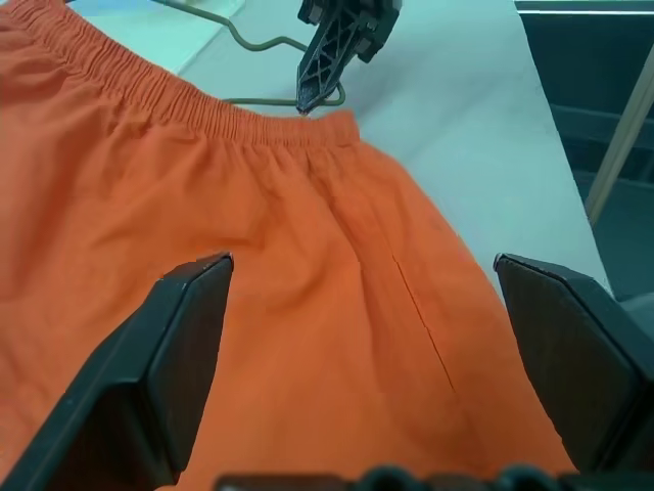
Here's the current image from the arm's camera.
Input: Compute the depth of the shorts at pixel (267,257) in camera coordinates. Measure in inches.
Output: 8in
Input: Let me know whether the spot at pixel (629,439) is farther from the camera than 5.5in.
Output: no
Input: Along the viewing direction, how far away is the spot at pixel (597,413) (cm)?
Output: 7cm
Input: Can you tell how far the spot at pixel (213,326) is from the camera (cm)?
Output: 9cm
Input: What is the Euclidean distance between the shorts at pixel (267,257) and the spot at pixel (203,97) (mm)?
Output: 118mm
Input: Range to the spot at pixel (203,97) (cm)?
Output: 25cm
